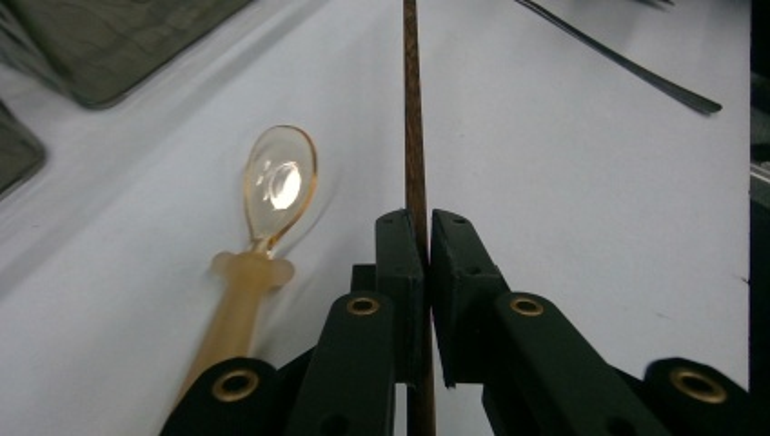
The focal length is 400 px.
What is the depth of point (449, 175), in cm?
17.0
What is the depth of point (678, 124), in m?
0.203
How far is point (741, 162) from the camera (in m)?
0.194
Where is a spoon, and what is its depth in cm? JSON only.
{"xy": [278, 177], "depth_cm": 15.9}
